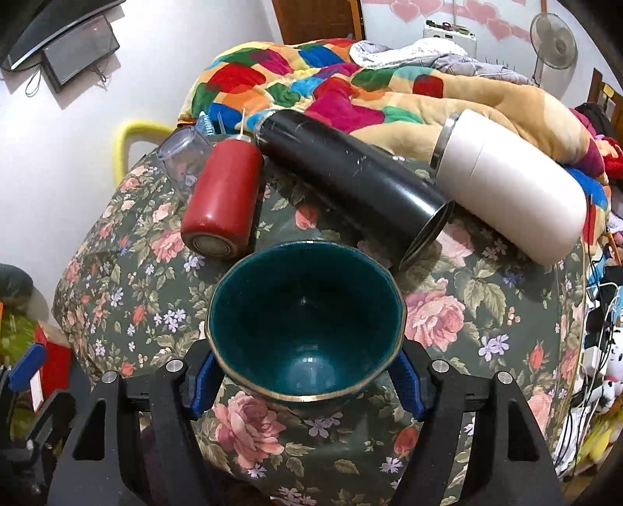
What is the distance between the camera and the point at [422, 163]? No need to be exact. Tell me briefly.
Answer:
224mm or so.
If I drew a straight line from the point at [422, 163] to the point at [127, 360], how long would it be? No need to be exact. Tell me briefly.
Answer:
384mm
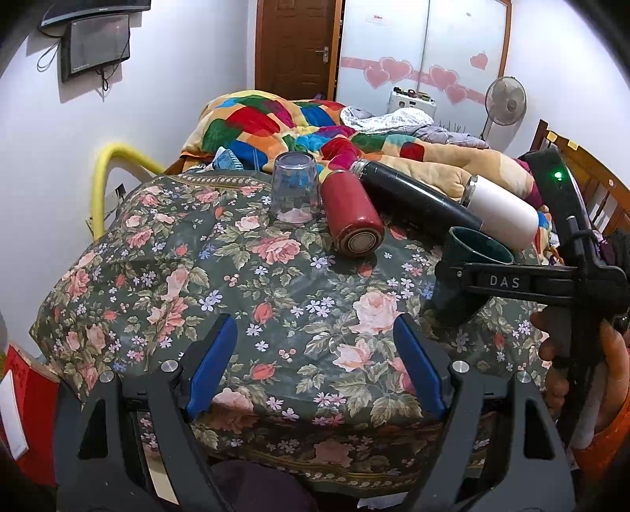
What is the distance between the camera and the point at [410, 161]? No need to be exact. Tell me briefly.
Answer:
679mm or so.
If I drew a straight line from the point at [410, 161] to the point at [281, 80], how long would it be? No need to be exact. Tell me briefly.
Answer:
2336mm
